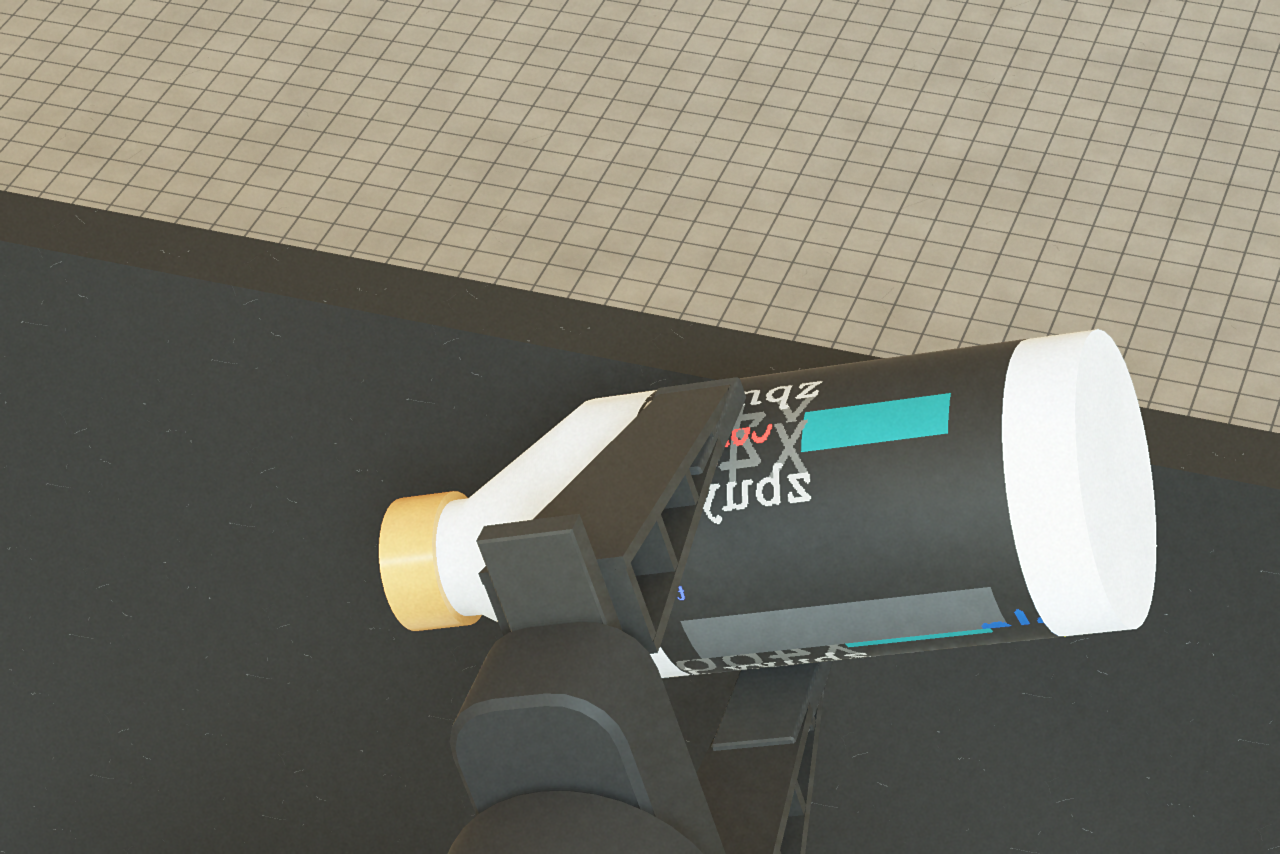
When you look at this picture and think about how far things are from the camera, which would you say is nearer, pixel <658, 223> or the bottle at <859, 510>?
The bottle at <859, 510>

how far between pixel <563, 210> and the bottle at <859, 510>
About 2064 millimetres

Give the depth of pixel <563, 210> relative to the camera.
About 2739 millimetres

Not the pixel distance, the real one: how far is pixel <177, 501> from pixel <742, 17>?
About 2154 millimetres

